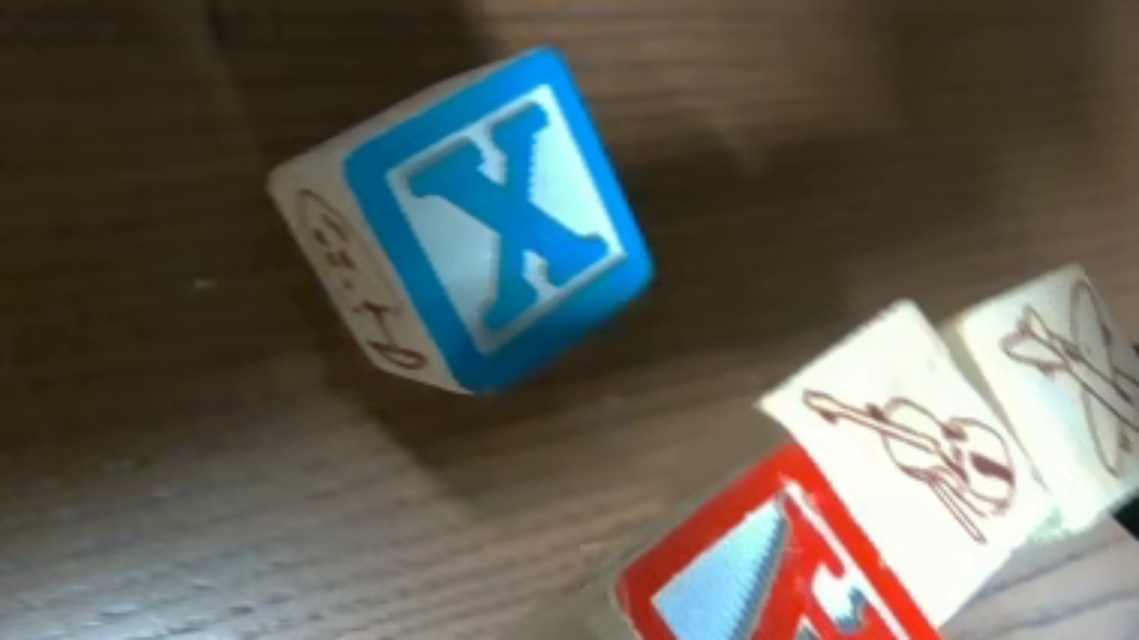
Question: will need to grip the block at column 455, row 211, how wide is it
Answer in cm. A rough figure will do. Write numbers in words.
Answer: four centimetres

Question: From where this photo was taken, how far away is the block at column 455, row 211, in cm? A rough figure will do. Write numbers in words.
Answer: eleven centimetres

